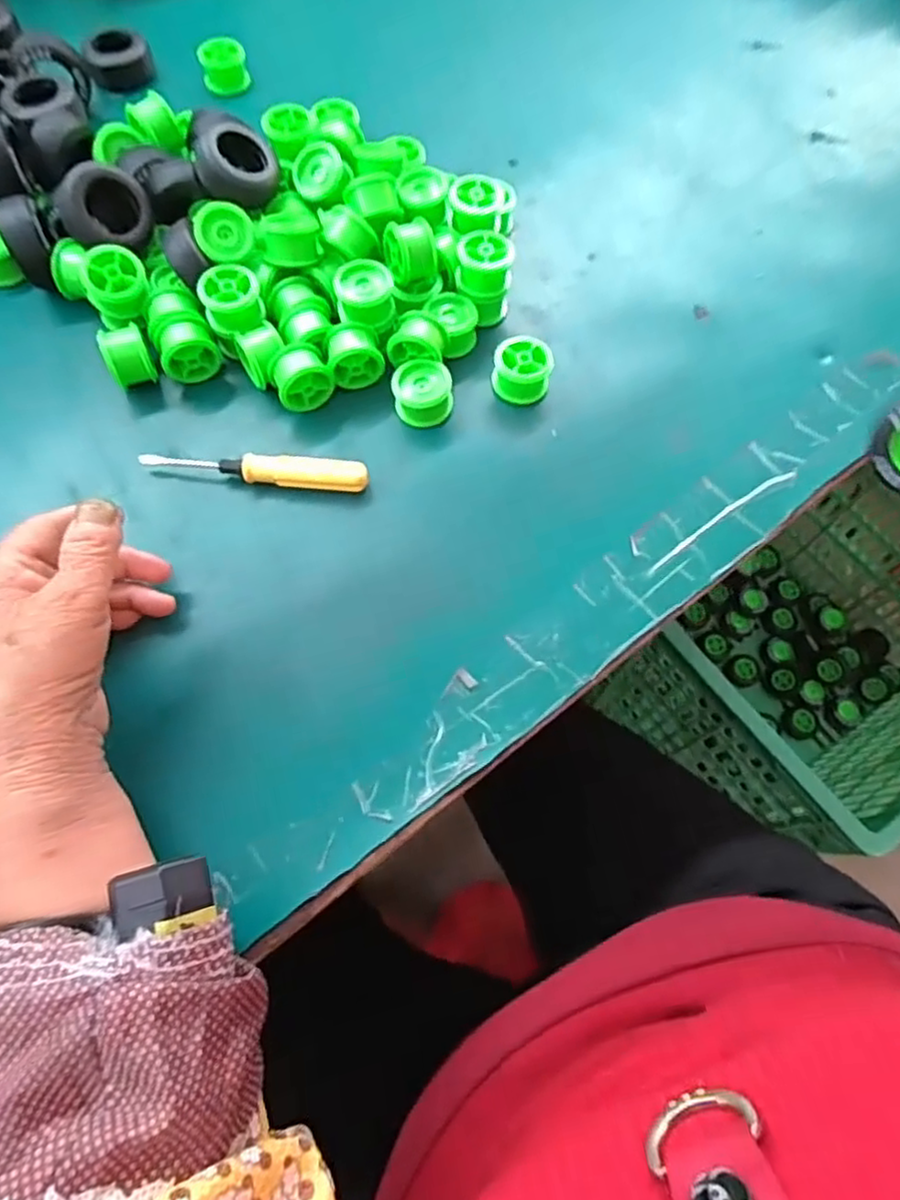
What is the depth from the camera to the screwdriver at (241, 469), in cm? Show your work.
Edges: (137, 461), (369, 478)
Actual span parallel to the image plane ≈ 13.2 cm
Span in pixels = √((369 - 137)² + (478 - 461)²) = 233 px
Focal length ≈ 680 px
Distance = focal length × actual span / span in pixels = 680 × 13.2 / 233 = 38.5 cm
